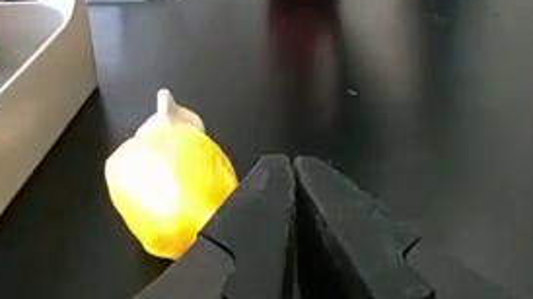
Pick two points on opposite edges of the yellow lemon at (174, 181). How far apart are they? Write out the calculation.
Real size ≈ 4.7 cm
Edges: (124, 220), (218, 148)
Size in the image = √((218 - 124)² + (220 - 148)²) = 118 px
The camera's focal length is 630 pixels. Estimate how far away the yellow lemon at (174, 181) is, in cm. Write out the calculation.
Depth = focal length · real size / size in the image = 630 · 4.7 / 118 = 25.1 cm
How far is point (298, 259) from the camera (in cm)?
9.0
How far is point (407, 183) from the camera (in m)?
0.285
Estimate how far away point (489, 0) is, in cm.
43.2
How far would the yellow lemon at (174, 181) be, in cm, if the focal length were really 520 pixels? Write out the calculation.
Depth = focal length · real size / size in the image = 520 · 4.7 / 118 = 20.7 cm
